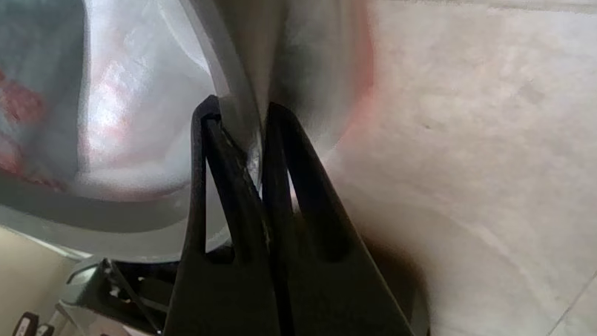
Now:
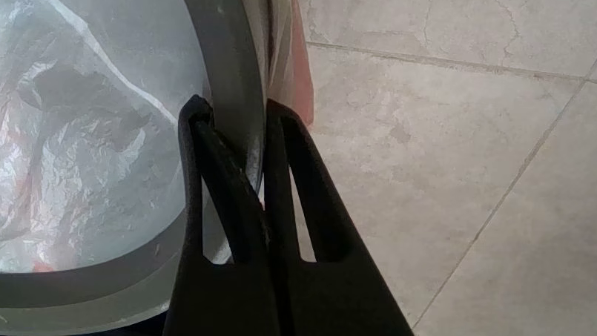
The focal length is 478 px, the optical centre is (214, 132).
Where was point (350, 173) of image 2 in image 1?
[474, 138]
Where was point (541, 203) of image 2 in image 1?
out of view
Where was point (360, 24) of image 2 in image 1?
out of view
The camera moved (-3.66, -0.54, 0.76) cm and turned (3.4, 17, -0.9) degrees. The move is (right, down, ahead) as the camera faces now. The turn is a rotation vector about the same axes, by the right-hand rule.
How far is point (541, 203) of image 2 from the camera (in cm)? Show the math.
Match in image 1: out of view, so can't triangulate
Estimated depth: about 46.5 cm
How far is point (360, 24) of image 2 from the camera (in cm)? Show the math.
Match in image 1: out of view, so can't triangulate
Estimated depth: about 37.6 cm
